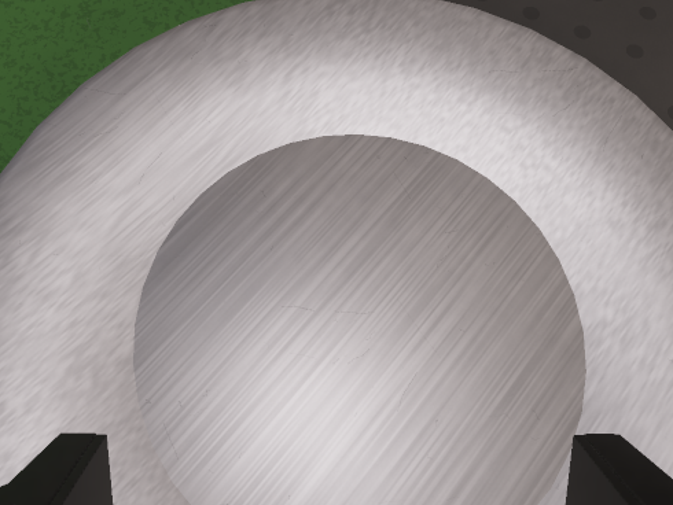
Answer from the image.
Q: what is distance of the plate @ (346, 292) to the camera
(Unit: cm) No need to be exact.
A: It's about 19 cm away.
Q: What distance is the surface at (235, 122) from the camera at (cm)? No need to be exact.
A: 21 cm from the camera.
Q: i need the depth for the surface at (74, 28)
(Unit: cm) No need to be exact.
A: 23 cm, roughly.
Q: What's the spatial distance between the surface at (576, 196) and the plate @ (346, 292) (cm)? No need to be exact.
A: The distance is about 9 cm.
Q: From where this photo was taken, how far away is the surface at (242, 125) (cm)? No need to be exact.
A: Roughly 21 cm.
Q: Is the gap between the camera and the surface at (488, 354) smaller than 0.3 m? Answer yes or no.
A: yes
